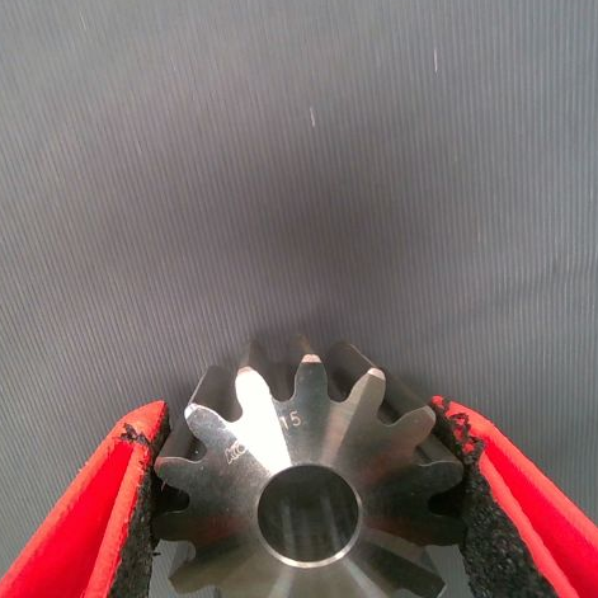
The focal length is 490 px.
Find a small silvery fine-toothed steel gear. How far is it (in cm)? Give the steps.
Position in the image: (304, 476)
Edges: (155, 468), (461, 468)
Size in pixels = 461 - 155 = 306 px
Actual size: about 4.7 cm
Depth = focal length * actual size / size in pixels = 490 * 4.7 / 306 = 7.5 cm
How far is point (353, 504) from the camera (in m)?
0.076
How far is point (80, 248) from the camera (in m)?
0.107
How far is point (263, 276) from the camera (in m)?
0.109
